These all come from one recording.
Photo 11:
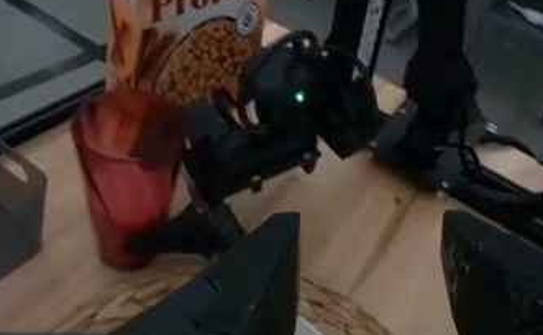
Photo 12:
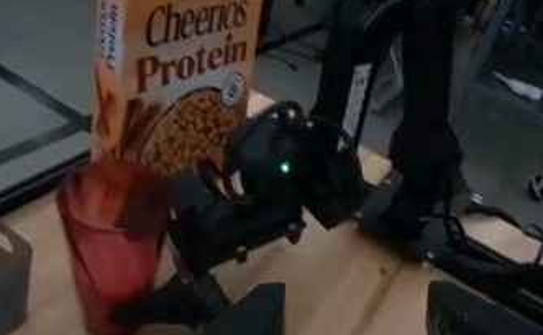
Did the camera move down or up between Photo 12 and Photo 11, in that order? Down
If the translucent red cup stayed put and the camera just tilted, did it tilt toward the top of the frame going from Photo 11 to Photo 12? Yes
